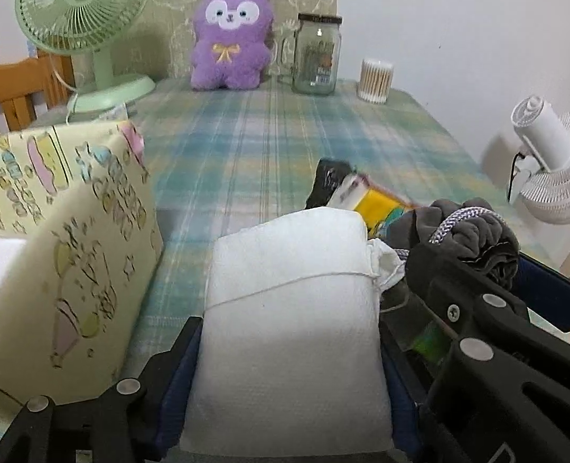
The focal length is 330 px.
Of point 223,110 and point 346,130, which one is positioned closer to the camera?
point 346,130

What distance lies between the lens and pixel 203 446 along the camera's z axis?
0.08 m

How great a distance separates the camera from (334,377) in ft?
0.28

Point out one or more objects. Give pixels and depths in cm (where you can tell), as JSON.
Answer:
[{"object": "yellow patterned fabric box", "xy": [17, 261], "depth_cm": 7.5}, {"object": "green fan", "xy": [84, 9], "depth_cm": 31.3}, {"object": "white fan", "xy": [560, 168]}, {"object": "purple plush toy", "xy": [230, 35], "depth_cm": 45.9}]

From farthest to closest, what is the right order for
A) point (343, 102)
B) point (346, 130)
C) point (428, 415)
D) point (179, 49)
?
point (179, 49), point (343, 102), point (346, 130), point (428, 415)

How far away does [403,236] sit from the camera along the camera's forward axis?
0.13 metres

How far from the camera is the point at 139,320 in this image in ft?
0.58

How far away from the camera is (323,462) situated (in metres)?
0.12

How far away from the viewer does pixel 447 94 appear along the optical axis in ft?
2.02

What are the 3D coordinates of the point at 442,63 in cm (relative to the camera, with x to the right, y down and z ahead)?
(33.8, -36.3, 57.2)

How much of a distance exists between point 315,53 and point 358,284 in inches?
18.88

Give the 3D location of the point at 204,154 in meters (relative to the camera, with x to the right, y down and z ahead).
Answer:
(-0.085, -0.081, 0.330)

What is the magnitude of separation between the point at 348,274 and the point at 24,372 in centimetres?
11.1

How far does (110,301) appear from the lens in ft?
0.44

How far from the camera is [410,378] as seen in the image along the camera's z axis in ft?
0.25

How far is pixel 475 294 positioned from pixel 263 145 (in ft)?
0.99

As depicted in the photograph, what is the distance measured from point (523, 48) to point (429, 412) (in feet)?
2.77

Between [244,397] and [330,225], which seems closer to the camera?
[244,397]
